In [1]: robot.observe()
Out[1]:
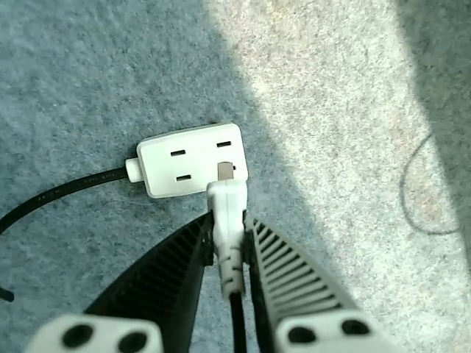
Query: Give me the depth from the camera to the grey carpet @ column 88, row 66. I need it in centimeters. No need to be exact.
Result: 15
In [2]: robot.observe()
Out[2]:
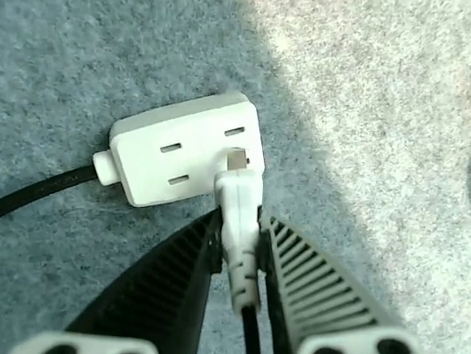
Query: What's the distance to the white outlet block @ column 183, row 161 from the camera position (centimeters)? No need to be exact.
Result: 14
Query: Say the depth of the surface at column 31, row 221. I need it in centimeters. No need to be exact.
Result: 16
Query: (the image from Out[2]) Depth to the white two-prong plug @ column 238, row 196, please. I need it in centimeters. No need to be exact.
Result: 12
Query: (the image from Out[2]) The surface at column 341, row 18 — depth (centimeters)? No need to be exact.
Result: 15
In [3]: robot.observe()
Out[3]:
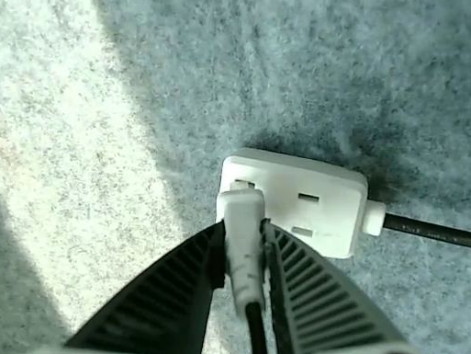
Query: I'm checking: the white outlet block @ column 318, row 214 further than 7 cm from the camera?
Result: yes
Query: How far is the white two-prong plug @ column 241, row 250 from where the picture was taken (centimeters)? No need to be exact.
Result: 12
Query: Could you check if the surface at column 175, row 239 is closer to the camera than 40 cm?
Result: yes
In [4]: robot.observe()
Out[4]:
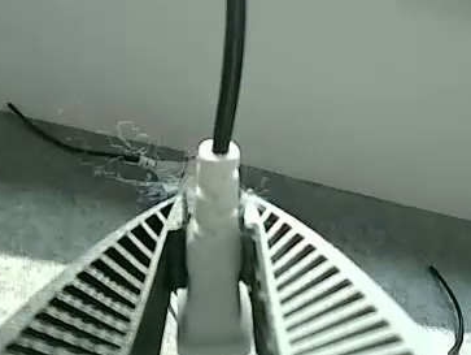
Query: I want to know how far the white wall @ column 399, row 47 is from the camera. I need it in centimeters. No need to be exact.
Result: 50
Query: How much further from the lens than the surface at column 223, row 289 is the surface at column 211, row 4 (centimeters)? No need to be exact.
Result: 34
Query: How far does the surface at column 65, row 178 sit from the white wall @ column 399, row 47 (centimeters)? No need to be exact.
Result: 30
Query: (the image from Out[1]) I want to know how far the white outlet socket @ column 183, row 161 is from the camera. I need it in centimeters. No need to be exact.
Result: 16
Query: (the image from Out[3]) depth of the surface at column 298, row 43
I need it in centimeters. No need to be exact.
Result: 13
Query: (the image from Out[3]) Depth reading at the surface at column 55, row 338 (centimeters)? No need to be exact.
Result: 20
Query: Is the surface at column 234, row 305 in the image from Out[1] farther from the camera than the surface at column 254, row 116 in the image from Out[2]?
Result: no
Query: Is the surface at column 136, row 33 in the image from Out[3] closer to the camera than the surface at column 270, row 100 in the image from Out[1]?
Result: yes
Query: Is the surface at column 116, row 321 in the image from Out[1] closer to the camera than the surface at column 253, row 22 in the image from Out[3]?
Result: yes
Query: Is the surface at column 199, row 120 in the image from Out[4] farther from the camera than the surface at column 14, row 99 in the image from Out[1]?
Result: yes
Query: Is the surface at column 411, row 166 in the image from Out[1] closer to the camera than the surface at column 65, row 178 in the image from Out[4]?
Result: yes
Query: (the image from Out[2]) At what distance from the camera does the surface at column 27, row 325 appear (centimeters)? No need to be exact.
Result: 18
